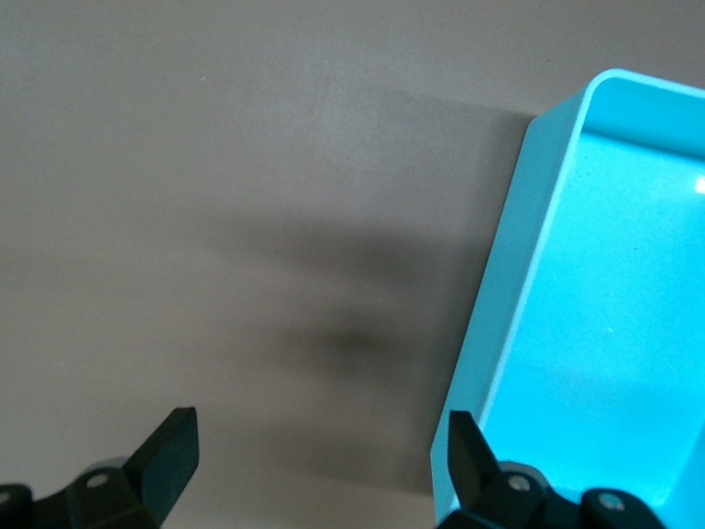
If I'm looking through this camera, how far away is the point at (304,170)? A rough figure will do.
Roughly 33 centimetres
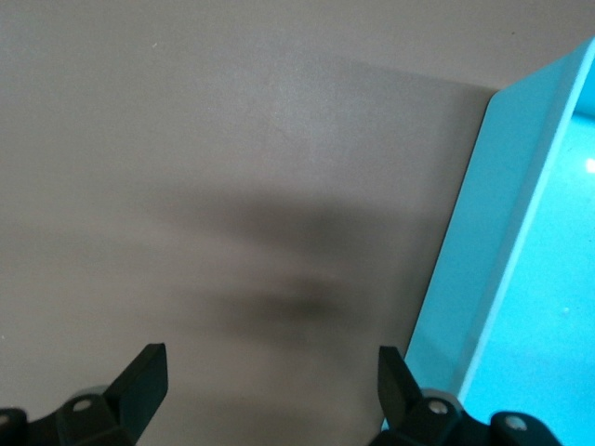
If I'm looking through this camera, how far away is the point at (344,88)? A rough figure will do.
Roughly 26 centimetres
